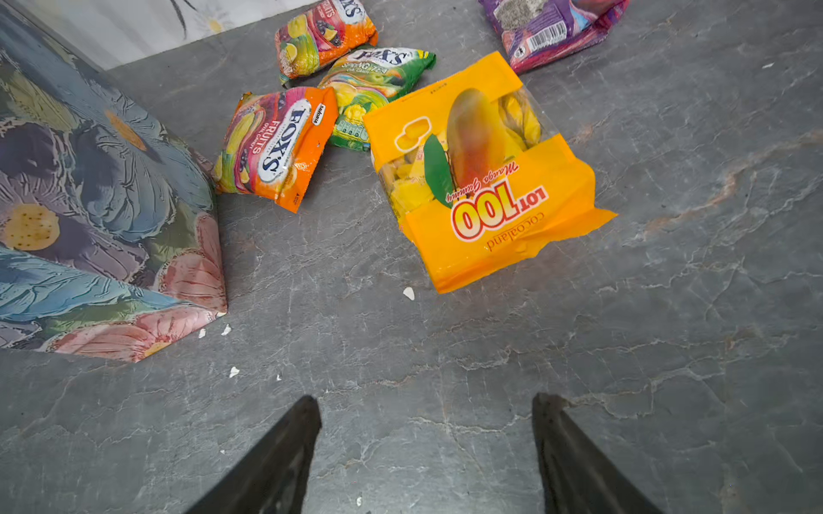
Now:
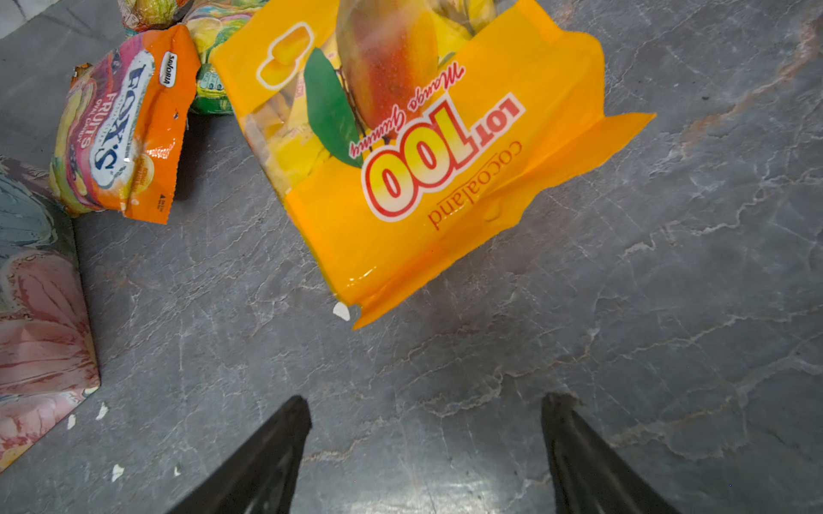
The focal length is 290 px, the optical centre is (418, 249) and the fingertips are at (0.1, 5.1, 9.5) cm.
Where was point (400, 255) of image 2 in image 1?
[467, 262]
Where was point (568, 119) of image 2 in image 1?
[572, 207]
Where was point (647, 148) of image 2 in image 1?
[623, 229]
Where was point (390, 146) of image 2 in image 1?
[469, 199]
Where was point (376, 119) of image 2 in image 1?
[464, 183]
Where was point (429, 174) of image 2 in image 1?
[490, 220]
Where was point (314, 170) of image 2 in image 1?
[423, 204]
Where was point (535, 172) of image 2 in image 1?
[549, 230]
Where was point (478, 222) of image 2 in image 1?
[512, 252]
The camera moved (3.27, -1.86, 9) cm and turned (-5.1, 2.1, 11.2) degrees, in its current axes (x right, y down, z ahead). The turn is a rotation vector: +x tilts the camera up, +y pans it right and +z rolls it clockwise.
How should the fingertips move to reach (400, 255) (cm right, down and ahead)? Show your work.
In image 1: (467, 262)
Lens distortion: small
Corrected for the turn = (467, 262) rotated by (5.1, -2.1, -11.2) degrees = (455, 228)
Parallax in x = 455 - 400 = 55 px
Pixels from centre = 455 - 418 = 37 px
Depth = (focal length * move right - pixels from centre * move ahead) / parallax = (290 * 3.27 - 37 * 9) / 55 = (948.3 - 333) / 55 = 615.3 / 55 = 11.2 cm
Right of the camera = (x - centre x) * depth / focal length = (400 - 418) * 11.2 / 290 = -0.7 cm
Down from the camera = (y - centre y) * depth / focal length = (255 - 249) * 11.2 / 290 = 0.2 cm
From the fingertips = (right, down, depth) - fingertips = (-0.7, 0.2, 11.2) - (0.1, 5.1, 9.5) = (-0.8, -4.9, 1.7) cm
Would the fingertips close on that exact spot? no
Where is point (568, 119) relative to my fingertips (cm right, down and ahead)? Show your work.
In image 1: (572, 207)
Lens distortion: small, but non-square pixels can throw off triangulation
Depth: about 11.2 cm
Right of the camera: about 5.8 cm
Down from the camera: about -4.7 cm
From the fingertips = (right, down, depth) - fingertips = (5.8, -4.7, 11.2) - (0.1, 5.1, 9.5) = (5.7, -9.8, 1.7) cm
Would the fingertips close on that exact spot? no
